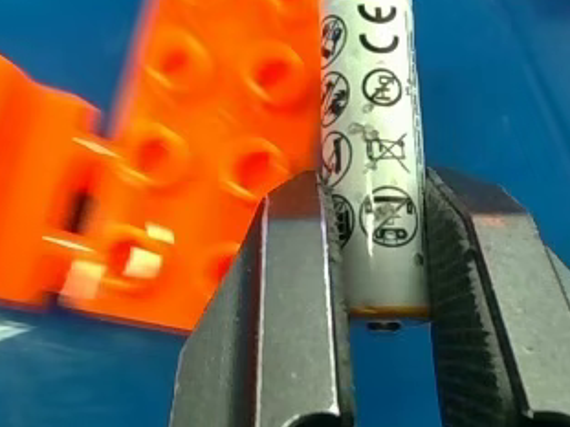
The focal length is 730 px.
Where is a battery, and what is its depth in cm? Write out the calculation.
Location: (369, 105)
Opposite edges: (321, 148), (422, 146)
Span in pixels = sqrt((422 - 321)^2 + (148 - 146)^2) = 101 px
True span: about 1.4 cm
Depth = focal length * true span / span in pixels = 730 * 1.4 / 101 = 10.1 cm
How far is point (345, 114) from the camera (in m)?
0.101
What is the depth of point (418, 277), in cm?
9.1
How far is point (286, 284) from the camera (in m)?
0.071
